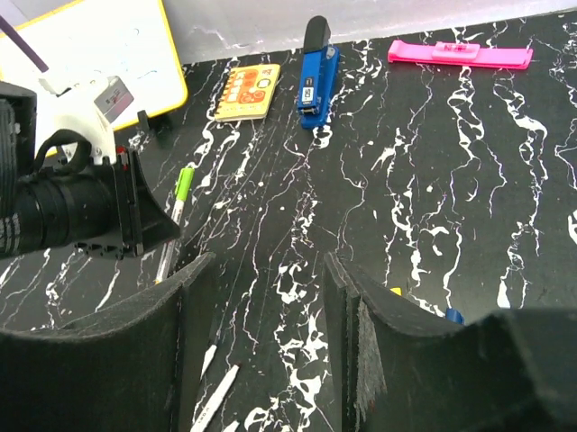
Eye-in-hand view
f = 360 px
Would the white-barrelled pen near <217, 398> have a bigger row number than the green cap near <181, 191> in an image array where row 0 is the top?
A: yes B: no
A
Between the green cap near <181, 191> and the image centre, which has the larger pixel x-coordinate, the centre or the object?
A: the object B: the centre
B
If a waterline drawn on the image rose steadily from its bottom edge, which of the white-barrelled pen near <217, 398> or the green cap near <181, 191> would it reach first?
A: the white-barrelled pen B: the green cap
A
